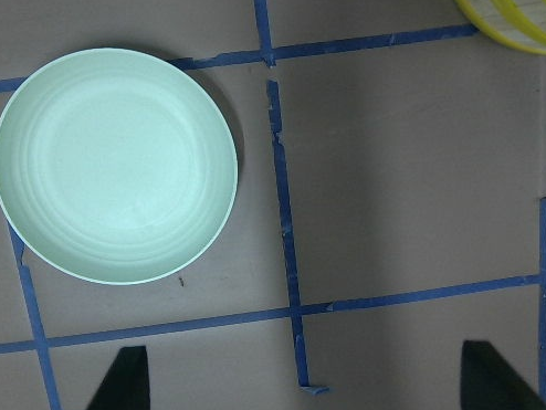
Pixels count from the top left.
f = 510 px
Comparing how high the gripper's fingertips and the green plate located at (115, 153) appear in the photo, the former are lower.
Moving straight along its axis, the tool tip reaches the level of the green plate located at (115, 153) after 286 mm.
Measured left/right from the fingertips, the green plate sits 140 mm left.
